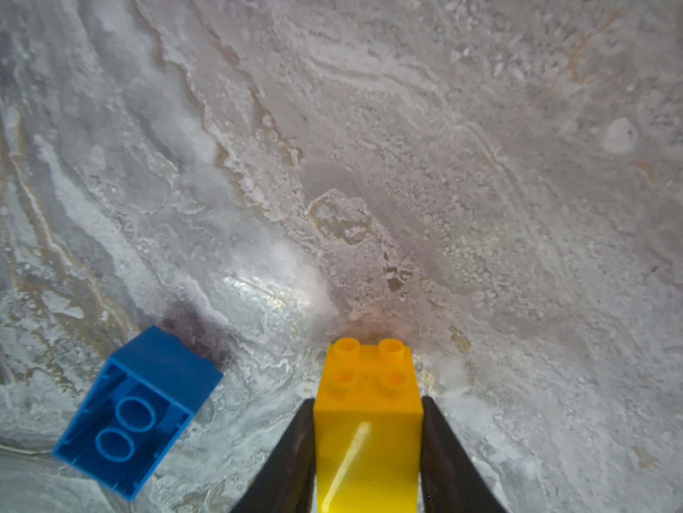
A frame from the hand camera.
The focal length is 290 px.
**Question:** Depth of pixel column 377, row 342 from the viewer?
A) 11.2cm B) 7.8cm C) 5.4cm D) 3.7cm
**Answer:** A

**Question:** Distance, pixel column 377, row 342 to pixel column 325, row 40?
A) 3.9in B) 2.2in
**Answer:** A

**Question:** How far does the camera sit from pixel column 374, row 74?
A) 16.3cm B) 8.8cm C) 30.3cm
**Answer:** B

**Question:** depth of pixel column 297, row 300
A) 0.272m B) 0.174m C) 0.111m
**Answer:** C

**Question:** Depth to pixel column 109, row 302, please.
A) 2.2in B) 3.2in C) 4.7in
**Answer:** C

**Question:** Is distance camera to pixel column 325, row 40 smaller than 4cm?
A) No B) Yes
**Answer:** A

